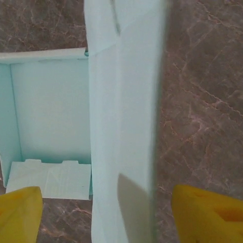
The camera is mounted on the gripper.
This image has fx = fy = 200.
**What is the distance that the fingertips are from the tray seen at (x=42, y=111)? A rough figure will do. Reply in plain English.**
The fingertips are 7 inches from the tray seen at (x=42, y=111).

